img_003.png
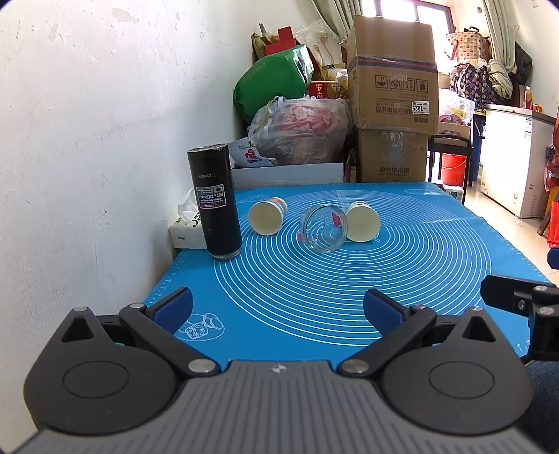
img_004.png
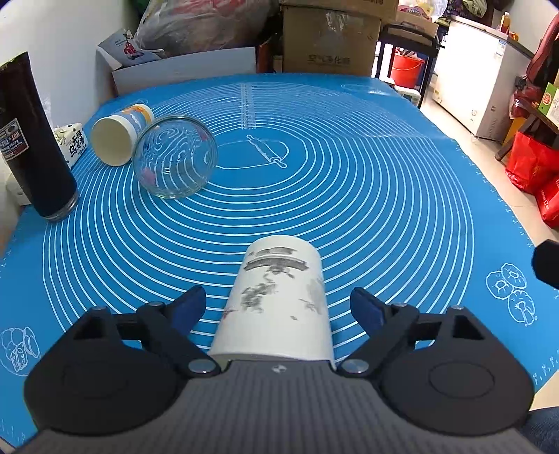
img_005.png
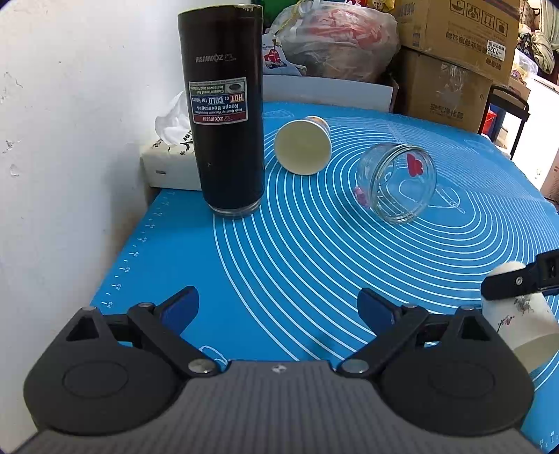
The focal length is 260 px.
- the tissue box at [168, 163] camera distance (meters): 0.27
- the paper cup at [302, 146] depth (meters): 0.30
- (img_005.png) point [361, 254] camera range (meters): 0.23
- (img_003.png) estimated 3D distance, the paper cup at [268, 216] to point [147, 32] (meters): 0.45
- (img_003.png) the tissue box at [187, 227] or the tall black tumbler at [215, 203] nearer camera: tall black tumbler
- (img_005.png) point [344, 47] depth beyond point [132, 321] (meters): 0.43
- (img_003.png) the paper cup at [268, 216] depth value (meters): 0.51
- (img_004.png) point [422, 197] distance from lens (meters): 0.25
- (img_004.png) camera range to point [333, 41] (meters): 0.51
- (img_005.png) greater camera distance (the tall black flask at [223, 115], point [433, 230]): point [433, 230]
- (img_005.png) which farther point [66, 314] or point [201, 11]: point [66, 314]
